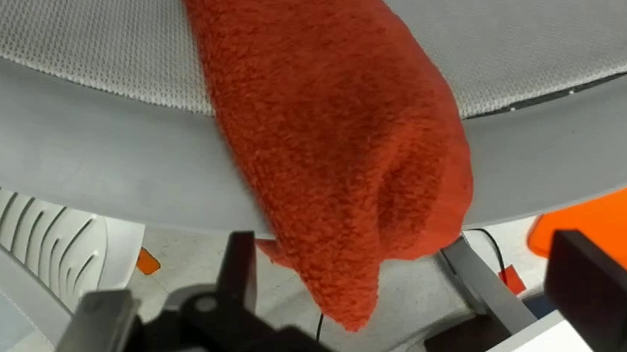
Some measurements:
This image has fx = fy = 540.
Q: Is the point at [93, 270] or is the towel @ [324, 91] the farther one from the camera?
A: point at [93, 270]
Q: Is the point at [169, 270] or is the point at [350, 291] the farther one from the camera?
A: point at [169, 270]
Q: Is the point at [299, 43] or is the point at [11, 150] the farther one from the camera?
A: point at [299, 43]
